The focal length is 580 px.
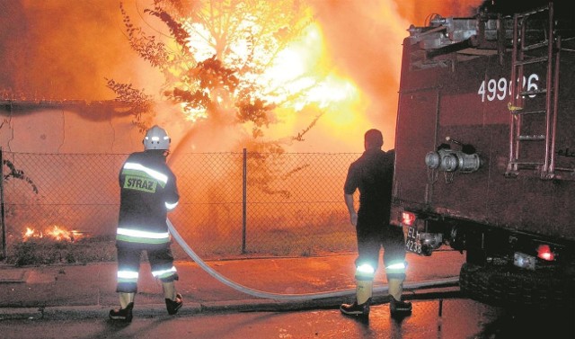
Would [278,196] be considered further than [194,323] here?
Yes

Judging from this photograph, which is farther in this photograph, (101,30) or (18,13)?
(18,13)

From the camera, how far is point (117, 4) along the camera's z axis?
55.2 feet

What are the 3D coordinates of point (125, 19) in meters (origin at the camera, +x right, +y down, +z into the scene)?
(-3.15, -2.91, 11.21)

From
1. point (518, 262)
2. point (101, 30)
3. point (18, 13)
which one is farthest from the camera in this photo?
point (18, 13)

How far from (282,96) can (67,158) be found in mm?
4224

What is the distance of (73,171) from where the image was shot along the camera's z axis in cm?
1069

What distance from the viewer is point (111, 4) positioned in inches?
679

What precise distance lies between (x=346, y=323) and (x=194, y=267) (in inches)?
101

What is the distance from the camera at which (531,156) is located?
13.5ft

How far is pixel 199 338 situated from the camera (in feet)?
16.6

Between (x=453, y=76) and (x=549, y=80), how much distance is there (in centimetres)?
117

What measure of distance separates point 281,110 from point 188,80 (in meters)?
1.93

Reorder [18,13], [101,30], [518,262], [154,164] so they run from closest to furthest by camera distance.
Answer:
1. [518,262]
2. [154,164]
3. [101,30]
4. [18,13]

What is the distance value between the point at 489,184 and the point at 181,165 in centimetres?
764

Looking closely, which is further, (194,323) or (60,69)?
(60,69)

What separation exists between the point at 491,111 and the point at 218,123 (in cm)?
734

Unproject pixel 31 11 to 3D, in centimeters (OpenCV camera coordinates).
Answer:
(-938, -580, 2117)

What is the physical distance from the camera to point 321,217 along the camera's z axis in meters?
11.4

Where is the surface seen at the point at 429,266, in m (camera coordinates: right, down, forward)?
(1.84, 1.26, 7.52)

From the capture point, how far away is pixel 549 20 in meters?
3.93

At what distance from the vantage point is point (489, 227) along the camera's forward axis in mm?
4629

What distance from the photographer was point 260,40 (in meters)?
11.3
